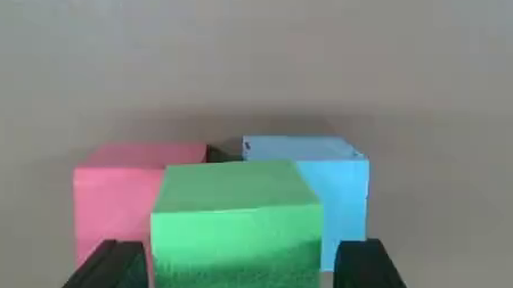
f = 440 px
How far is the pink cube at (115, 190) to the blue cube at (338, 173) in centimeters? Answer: 10.8
